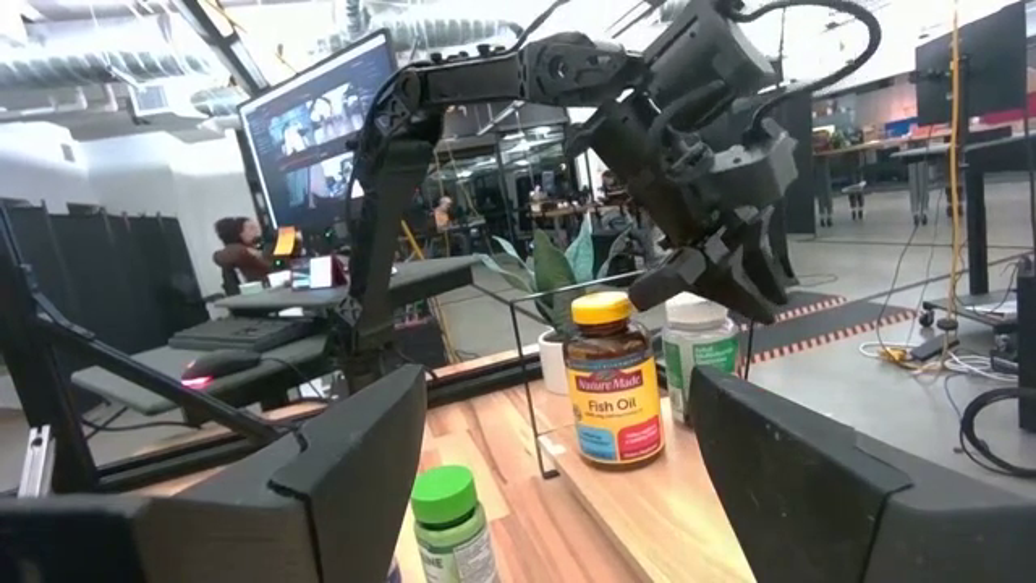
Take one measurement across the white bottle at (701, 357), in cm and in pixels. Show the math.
Real span ≈ 5.8 cm
Edge pixels: (666, 357), (737, 357)
Apparent span = 737 − 666 = 71 px
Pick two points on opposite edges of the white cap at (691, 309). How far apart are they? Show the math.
Real span ≈ 4.9 cm
Edge pixels: (666, 309), (726, 309)
Apparent span = 726 − 666 = 60 px
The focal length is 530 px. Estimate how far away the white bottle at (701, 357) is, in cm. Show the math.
Depth = focal length × real span ÷ apparent span = 530 × 5.8 ÷ 71 = 43.3 cm
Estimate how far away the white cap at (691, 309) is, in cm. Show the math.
Depth = focal length × real span ÷ apparent span = 530 × 4.9 ÷ 60 = 43.3 cm
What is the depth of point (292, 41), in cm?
386.9
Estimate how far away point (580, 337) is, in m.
0.42
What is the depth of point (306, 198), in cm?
131.6
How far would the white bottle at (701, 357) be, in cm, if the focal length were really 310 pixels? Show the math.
Depth = focal length × real span ÷ apparent span = 310 × 5.8 ÷ 71 = 25.3 cm
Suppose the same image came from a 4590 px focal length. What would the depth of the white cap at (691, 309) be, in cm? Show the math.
Depth = focal length × real span ÷ apparent span = 4590 × 4.9 ÷ 60 = 374.9 cm
